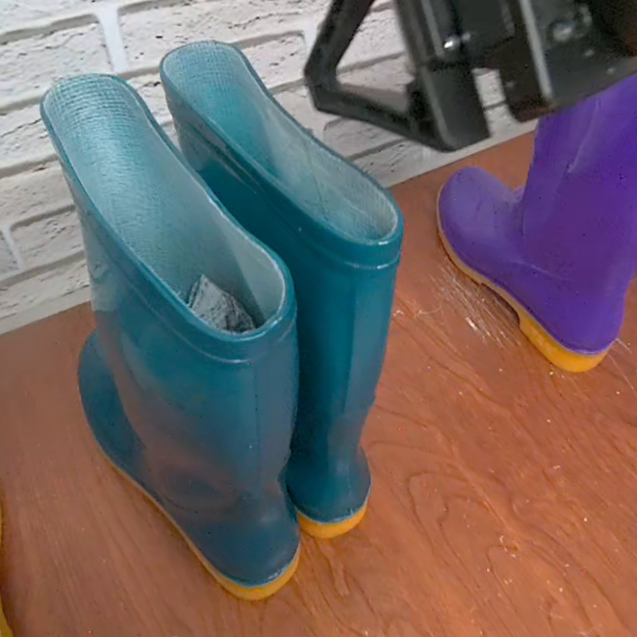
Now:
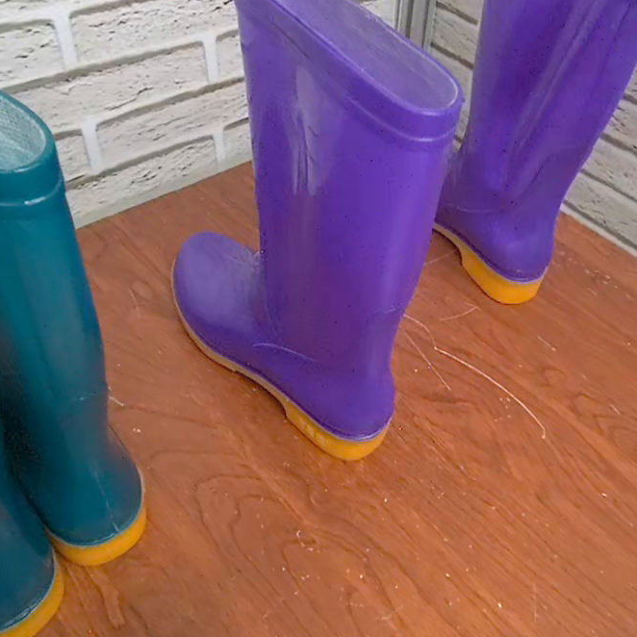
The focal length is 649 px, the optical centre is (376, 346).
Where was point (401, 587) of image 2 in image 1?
[599, 606]
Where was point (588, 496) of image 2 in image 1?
out of view
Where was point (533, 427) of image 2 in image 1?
out of view
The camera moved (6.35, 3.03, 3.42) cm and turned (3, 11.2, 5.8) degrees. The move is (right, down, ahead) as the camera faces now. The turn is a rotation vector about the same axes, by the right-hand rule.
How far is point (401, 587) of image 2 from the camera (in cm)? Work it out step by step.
In image 1: (599, 606)
Lens distortion: small, but non-square pixels can throw off triangulation
Depth ≈ 40.7 cm
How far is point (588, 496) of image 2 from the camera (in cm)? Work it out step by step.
In image 1: out of view, so can't triangulate
Depth ≈ 46.6 cm
